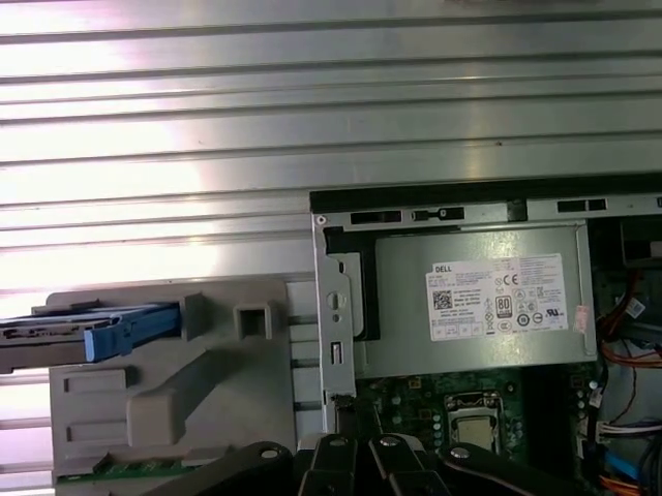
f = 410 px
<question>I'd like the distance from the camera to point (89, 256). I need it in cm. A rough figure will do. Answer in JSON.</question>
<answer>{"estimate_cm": 38}</answer>
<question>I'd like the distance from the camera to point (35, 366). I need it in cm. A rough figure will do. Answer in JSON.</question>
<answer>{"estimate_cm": 22}</answer>
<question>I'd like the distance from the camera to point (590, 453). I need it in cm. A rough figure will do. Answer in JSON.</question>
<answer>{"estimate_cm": 35}</answer>
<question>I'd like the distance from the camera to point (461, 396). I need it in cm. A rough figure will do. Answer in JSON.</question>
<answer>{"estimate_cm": 36}</answer>
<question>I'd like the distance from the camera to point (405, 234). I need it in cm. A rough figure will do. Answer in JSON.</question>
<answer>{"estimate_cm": 22}</answer>
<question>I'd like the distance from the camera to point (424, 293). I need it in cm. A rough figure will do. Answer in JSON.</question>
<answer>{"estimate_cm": 22}</answer>
